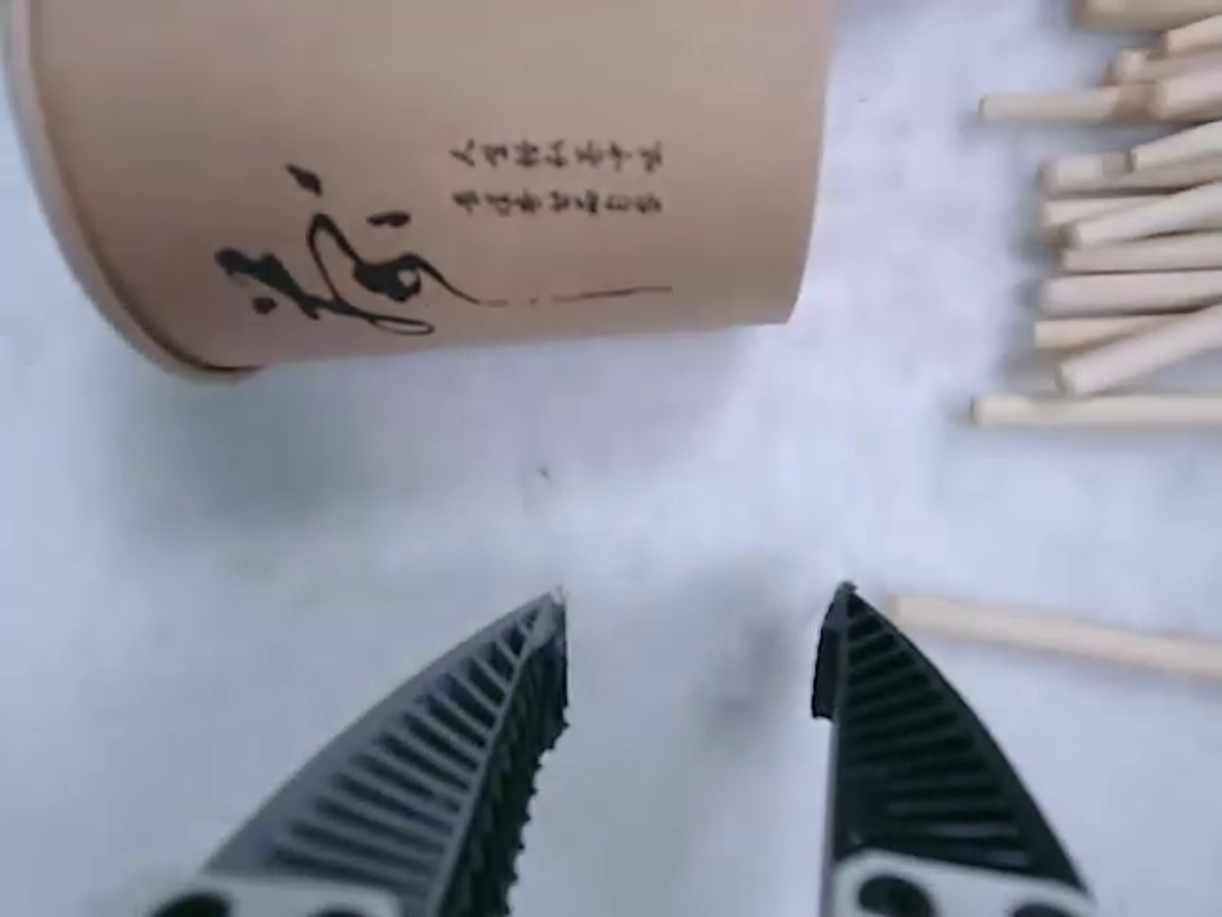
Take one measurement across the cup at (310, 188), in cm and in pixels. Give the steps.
Actual size ≈ 8.1 cm
Endpoints: (35, 188), (816, 188)
Size in the image = 816 - 35 = 781 px
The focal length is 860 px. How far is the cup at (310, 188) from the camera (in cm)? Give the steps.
Distance from the camera = focal length × actual size / size in the image = 860 × 8.1 / 781 = 8.9 cm
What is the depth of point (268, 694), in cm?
16.8
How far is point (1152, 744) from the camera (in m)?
0.126
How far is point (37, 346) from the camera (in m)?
0.179
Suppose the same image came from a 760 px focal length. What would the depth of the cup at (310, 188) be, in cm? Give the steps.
Distance from the camera = focal length × actual size / size in the image = 760 × 8.1 / 781 = 7.9 cm
